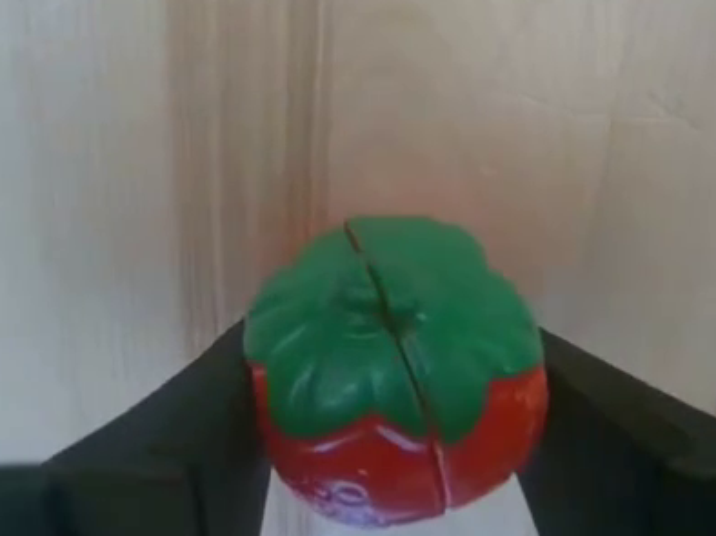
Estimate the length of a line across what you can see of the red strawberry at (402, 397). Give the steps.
Real size: about 4.0 cm
Edge pixels: (365, 217), (428, 517)
Size in pixels = sqrt((428 - 365)^2 + (517 - 217)^2) = 307 px
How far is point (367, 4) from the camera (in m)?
0.09
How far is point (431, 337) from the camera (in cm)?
7.1
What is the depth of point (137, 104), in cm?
9.9
